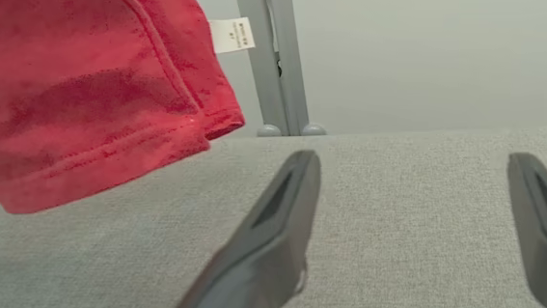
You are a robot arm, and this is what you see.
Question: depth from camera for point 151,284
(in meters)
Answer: I'd estimate 0.318 m.

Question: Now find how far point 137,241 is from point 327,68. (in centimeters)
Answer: Around 45.8 cm, point to point.

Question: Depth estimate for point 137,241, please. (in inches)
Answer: It's 14.2 in away.

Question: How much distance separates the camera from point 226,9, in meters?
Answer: About 0.726 m from the camera.

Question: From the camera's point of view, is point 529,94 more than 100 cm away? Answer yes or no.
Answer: no

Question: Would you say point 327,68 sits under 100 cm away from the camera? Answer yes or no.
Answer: yes

